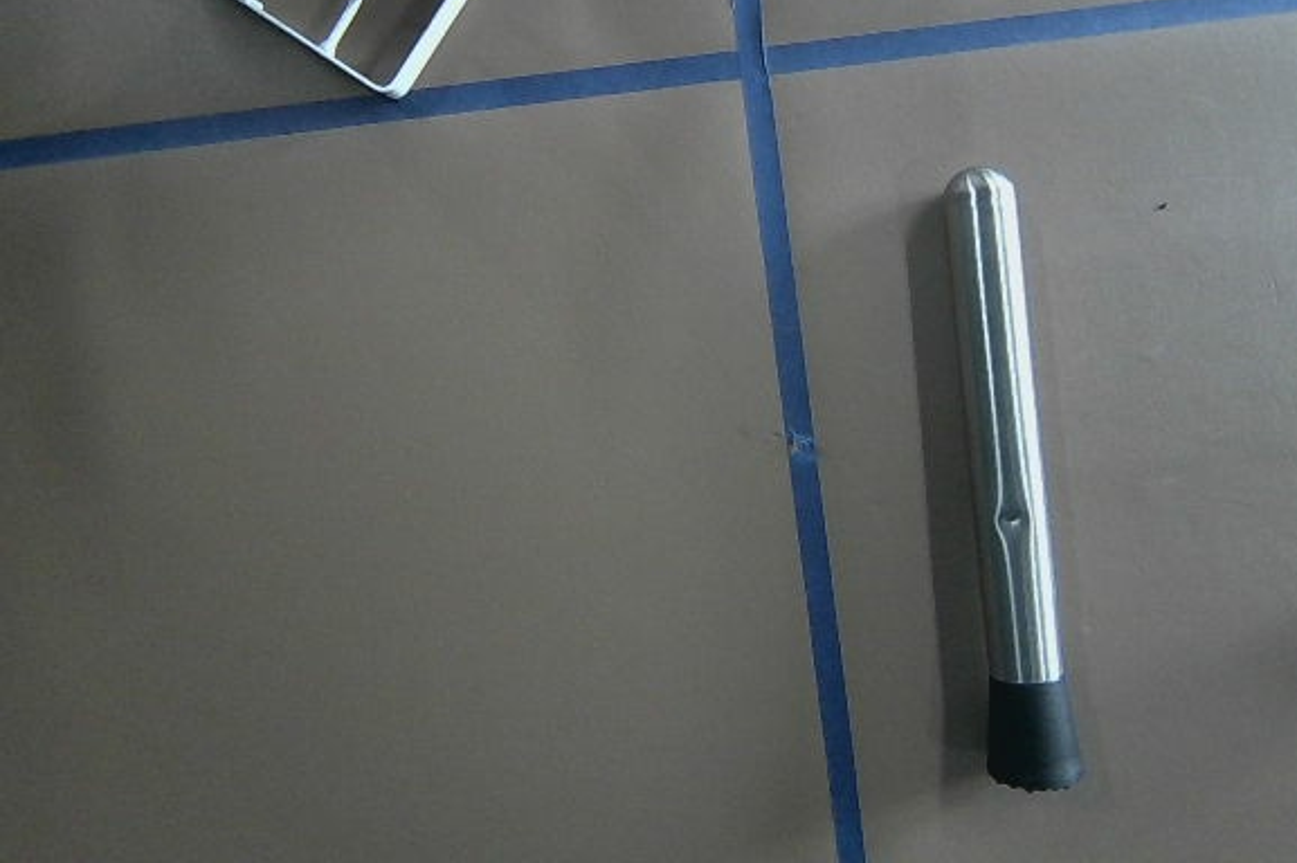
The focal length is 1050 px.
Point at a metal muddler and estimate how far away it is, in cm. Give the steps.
Position in the image: (1030, 715)
Edge pixels: (989, 170), (1037, 788)
Size in pixels = sqrt((1037 - 989)^2 + (788 - 170)^2) = 620 px
Actual size: about 20.8 cm
Depth = focal length * actual size / size in pixels = 1050 * 20.8 / 620 = 35.2 cm
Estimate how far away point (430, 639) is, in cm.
36.2
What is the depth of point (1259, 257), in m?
0.368
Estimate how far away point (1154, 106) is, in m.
0.365
